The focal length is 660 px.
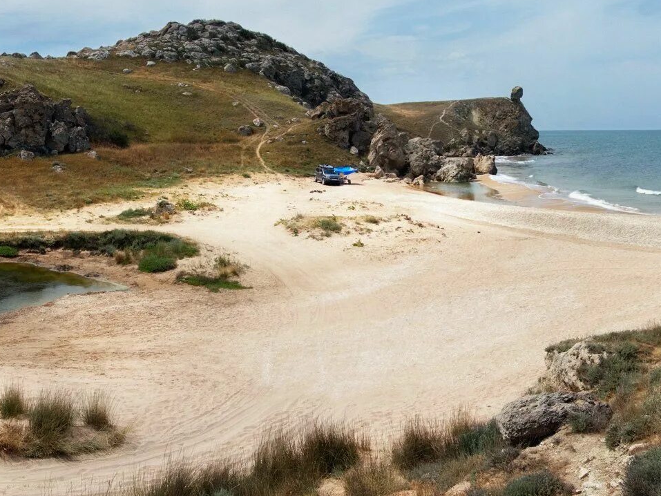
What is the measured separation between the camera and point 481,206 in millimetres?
40951

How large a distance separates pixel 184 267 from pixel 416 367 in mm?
12457

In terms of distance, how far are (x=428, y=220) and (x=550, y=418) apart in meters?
26.0

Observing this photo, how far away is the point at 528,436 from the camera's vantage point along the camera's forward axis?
34.9ft

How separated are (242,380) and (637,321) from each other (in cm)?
1136

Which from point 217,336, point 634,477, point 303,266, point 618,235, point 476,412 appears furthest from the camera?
point 618,235

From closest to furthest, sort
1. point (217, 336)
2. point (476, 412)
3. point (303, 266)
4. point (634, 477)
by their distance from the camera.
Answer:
point (634, 477), point (476, 412), point (217, 336), point (303, 266)

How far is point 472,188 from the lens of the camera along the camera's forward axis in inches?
2304

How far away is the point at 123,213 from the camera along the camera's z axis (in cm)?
3534

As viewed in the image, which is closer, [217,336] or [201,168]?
[217,336]

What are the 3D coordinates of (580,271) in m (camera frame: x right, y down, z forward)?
(9.09, 0.87, 26.52)

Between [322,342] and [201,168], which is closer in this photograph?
[322,342]

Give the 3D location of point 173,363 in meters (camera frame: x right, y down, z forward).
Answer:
(-4.10, 3.00, 16.86)

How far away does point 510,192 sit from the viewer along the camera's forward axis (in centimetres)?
5712

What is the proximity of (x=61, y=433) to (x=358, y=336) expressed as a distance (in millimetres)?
10126

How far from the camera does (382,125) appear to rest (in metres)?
68.9

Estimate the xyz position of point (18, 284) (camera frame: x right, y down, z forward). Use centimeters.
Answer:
(-1252, 147, 2514)

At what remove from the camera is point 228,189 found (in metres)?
47.5

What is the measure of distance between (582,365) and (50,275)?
69.2 feet

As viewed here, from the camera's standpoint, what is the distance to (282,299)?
23567mm

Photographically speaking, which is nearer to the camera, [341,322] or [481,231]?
[341,322]

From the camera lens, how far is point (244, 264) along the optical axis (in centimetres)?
2689

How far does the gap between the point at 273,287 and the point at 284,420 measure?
1113 centimetres
